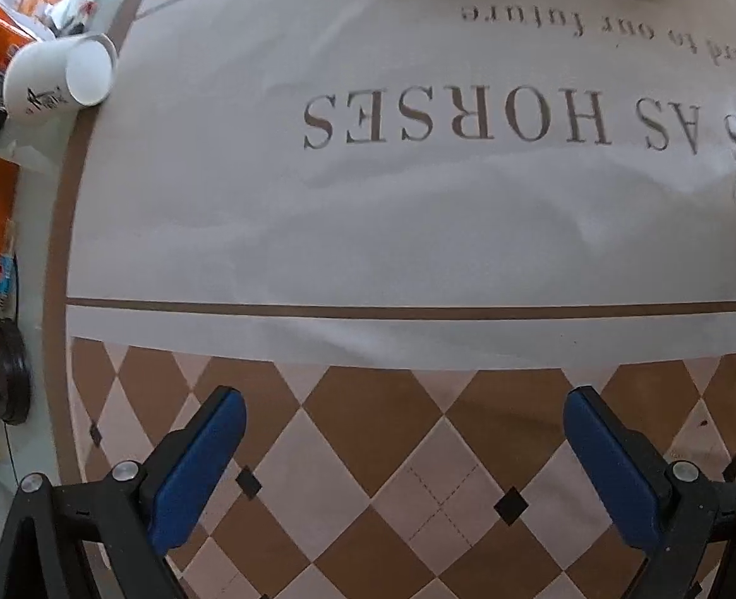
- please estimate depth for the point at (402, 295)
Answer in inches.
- approx. 6.2 inches
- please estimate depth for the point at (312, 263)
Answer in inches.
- approx. 6.5 inches
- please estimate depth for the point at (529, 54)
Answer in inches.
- approx. 5.8 inches
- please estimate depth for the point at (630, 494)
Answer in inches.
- approx. 2.6 inches
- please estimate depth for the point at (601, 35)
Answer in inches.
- approx. 5.5 inches
